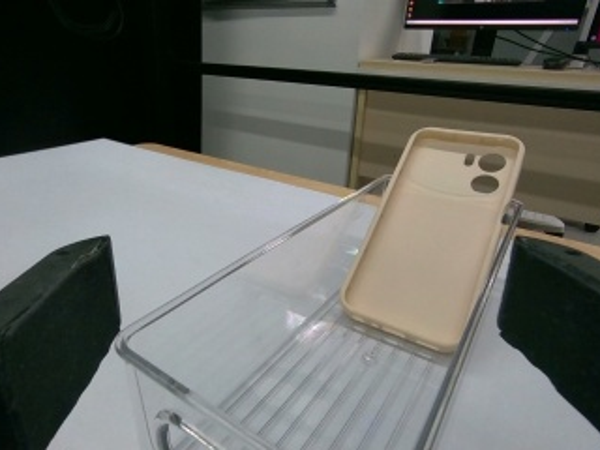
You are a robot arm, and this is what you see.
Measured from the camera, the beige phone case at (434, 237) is 0.281 m away.
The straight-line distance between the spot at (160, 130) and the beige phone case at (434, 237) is 1.525 m.
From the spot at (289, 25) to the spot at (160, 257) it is 1.419 m.
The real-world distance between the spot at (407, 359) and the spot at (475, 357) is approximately 0.042 m.
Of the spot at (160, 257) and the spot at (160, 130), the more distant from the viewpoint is the spot at (160, 130).
